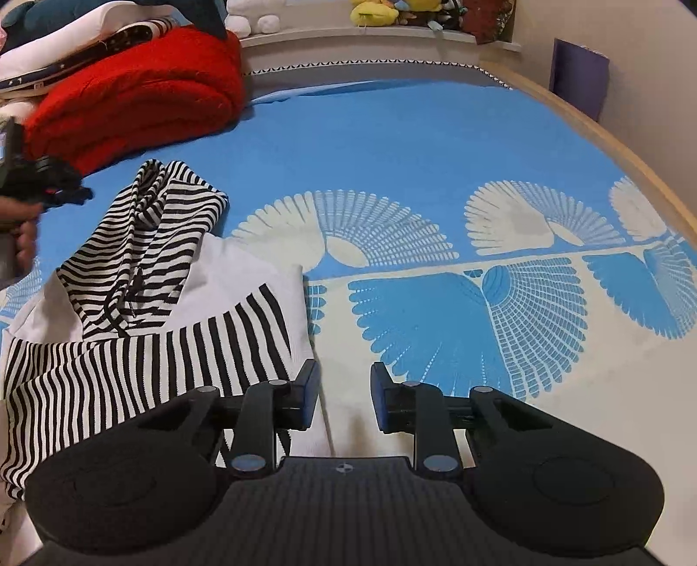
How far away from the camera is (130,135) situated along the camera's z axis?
540 mm

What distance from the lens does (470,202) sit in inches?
15.77

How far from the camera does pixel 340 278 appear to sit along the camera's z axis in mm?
329

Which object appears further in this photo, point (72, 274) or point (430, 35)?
point (430, 35)

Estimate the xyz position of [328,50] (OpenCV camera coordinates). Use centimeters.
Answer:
(-5.2, -81.0, 88.2)

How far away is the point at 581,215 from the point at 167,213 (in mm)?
594

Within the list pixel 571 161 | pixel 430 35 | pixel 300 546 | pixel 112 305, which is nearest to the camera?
pixel 300 546

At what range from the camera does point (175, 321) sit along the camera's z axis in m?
0.305

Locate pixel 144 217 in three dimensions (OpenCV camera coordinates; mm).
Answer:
(-272, -100, 378)

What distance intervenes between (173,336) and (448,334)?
0.258m

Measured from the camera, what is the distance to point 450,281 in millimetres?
320

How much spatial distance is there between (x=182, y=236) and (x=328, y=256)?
171mm

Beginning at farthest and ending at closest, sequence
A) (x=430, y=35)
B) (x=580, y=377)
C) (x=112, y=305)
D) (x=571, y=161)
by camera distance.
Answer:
(x=430, y=35), (x=571, y=161), (x=112, y=305), (x=580, y=377)

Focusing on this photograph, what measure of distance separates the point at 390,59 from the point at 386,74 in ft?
0.709

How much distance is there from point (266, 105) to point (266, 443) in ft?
2.641

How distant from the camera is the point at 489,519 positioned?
0.040m

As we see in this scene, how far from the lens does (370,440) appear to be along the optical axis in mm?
227

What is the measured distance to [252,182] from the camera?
1.498 ft

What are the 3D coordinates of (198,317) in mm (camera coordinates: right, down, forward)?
(-147, 27, 305)

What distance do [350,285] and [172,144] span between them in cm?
56.5

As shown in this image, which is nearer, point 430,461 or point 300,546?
point 300,546

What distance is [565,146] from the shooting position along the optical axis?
0.523 meters

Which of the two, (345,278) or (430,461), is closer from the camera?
(430,461)
